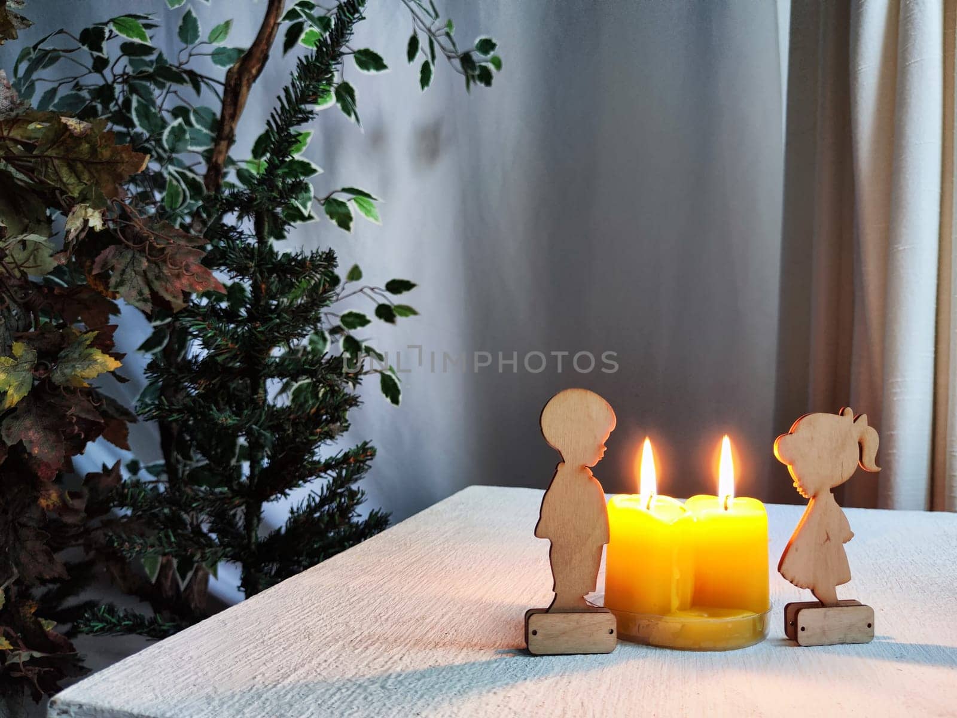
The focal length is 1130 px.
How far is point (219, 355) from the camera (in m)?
0.969
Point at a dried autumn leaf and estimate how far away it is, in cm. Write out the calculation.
Position in the image: (157, 270)
Edges: (93, 269), (212, 272)
Span in the image = sqrt((212 - 93)**2 + (272 - 269)**2) = 119 px
Physical span ~ 8.8 cm
Depth = focal length * physical span / span in the image = 1130 * 8.8 / 119 = 83.6 cm
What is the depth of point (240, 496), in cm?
103.8
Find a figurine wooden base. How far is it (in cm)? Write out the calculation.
Position in the image: (829, 622)
Edges: (784, 622), (873, 623)
Span in the image = sqrt((873 - 784)**2 + (623 - 622)**2) = 89 px
Physical span ~ 4.9 cm
Depth = focal length * physical span / span in the image = 1130 * 4.9 / 89 = 62.2 cm
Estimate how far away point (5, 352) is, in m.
0.786
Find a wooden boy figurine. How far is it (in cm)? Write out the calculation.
Position in the image: (573, 526)
Edges: (569, 651), (579, 389)
Span in the image = sqrt((579 - 569)**2 + (651 - 389)**2) = 262 px
Physical span ~ 13.9 cm
Depth = focal length * physical span / span in the image = 1130 * 13.9 / 262 = 60.0 cm
